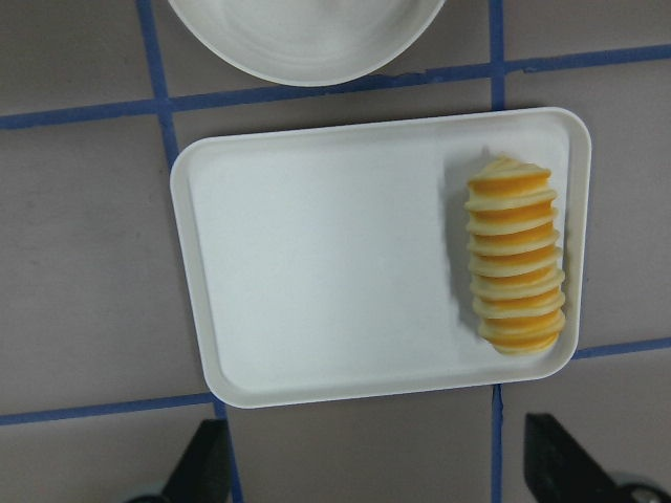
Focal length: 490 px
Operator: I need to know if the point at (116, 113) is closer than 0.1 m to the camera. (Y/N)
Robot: N.
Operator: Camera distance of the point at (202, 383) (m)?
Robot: 0.416 m.
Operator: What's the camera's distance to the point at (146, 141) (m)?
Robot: 0.354 m.
